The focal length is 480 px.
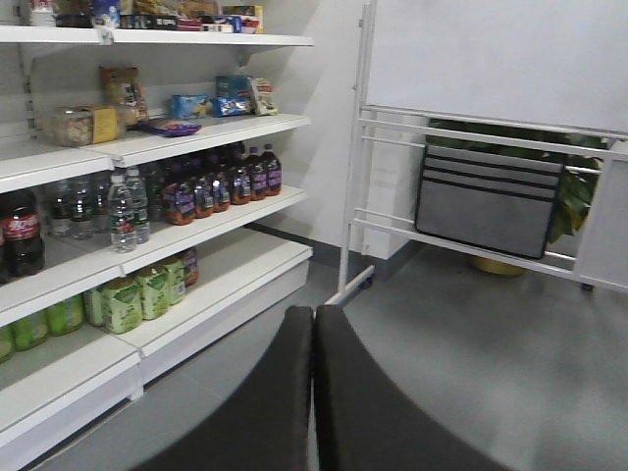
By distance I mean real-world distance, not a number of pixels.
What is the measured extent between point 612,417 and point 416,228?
2.624 ft

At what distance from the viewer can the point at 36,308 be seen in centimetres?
114.6

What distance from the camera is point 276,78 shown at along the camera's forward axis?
2.15 meters

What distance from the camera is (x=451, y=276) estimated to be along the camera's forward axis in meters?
2.27

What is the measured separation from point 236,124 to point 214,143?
240mm

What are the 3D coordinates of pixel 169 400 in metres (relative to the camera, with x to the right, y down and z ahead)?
(-0.417, 0.526, 1.432)

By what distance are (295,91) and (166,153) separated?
935 mm

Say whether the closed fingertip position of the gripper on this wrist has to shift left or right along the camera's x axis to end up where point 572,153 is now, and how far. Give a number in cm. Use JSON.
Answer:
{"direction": "right", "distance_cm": 70.5}

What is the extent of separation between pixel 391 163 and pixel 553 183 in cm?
72.3

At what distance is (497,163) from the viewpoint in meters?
1.43

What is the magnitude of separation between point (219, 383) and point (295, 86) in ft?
4.14

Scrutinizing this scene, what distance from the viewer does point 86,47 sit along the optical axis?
1.45 meters

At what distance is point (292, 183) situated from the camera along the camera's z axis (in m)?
2.28

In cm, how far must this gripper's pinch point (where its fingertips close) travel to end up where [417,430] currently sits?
5.4

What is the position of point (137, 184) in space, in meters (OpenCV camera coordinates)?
(-0.495, -0.104, 1.387)

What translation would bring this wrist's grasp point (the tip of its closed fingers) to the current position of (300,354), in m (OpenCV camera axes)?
(-0.002, -0.005, -0.029)

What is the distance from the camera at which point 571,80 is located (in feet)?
4.20

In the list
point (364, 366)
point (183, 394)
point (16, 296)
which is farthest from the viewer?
point (183, 394)

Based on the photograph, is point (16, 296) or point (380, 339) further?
point (380, 339)

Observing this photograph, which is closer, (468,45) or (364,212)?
(468,45)

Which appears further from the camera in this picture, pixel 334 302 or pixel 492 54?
pixel 334 302

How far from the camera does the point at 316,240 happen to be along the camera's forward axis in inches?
90.85

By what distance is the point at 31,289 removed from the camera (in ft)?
3.86

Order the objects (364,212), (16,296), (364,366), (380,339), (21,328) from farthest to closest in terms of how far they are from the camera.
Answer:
(364,212) → (380,339) → (21,328) → (16,296) → (364,366)

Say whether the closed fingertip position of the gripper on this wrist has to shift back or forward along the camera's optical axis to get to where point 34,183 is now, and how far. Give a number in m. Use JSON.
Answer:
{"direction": "forward", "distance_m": 0.947}

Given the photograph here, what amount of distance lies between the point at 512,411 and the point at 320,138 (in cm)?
128.0

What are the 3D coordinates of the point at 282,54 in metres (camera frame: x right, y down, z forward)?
(-0.128, -0.723, 2.100)
